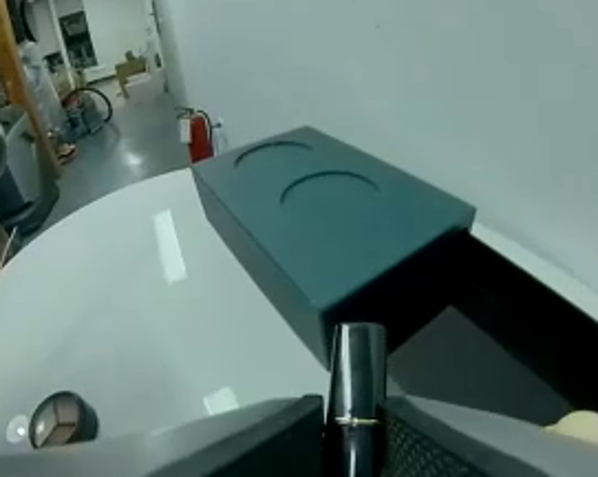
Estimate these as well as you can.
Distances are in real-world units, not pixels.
dist the point at (228, 387) to the point at (592, 301):
31.1cm.
distance camera to the point at (592, 301):
22.1cm.
real distance the point at (367, 418) to the point at (301, 133):
33.6cm.
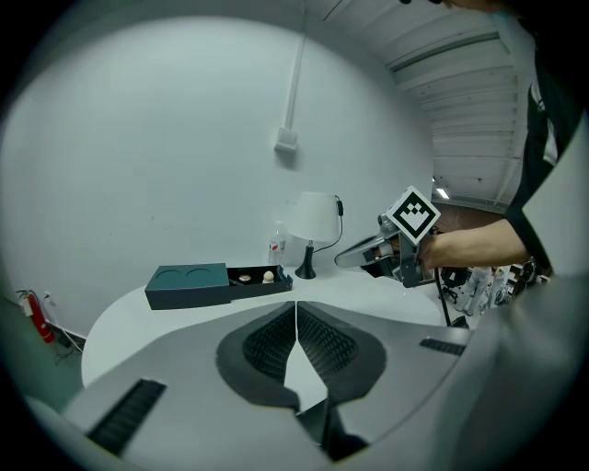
dist the point at (210, 256) to the box at (186, 284):
23.0cm.
distance camera to the box at (186, 284):
32.1cm.
real distance the point at (182, 153) to the point at (198, 310):
55.8cm.
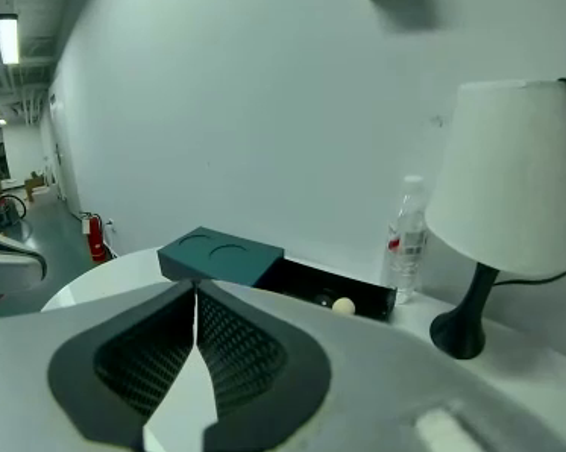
dist the point at (105, 14) to the box at (220, 255):
141.2cm.
distance camera to the point at (105, 14):
62.5cm.
real distance the point at (393, 246) to the point at (44, 69):
444.7cm.
